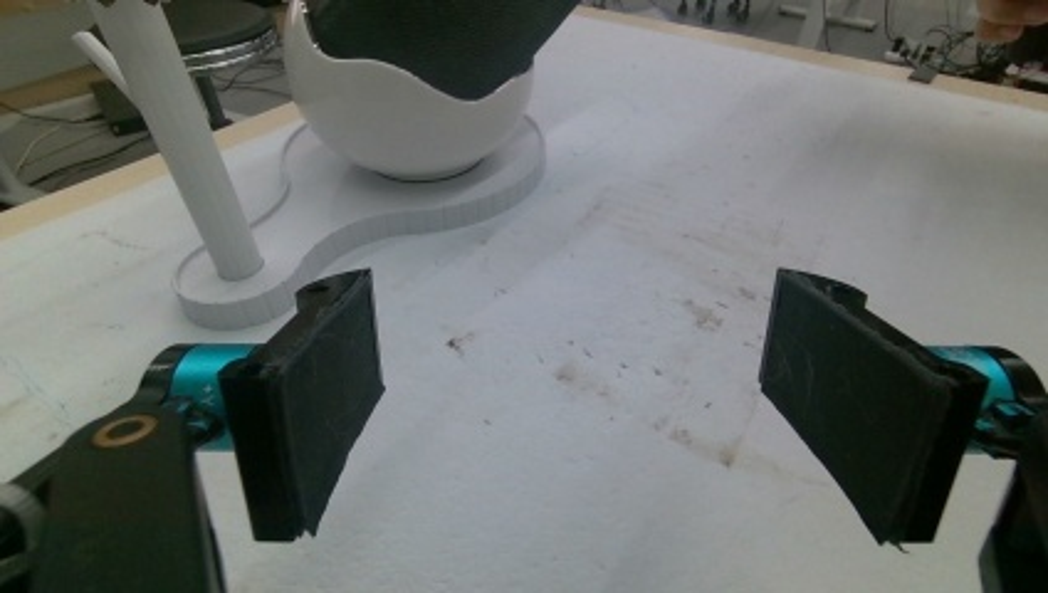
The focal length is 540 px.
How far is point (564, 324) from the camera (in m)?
0.25
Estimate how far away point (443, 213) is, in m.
0.30
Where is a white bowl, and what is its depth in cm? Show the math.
Location: (416, 134)
Endpoints: (286, 71), (506, 137)
Size in the image = √((506 - 286)² + (137 - 71)²) = 230 px
Actual size ≈ 11.7 cm
Depth = focal length × actual size / size in the image = 540 × 11.7 / 230 = 27.5 cm
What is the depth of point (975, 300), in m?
0.27
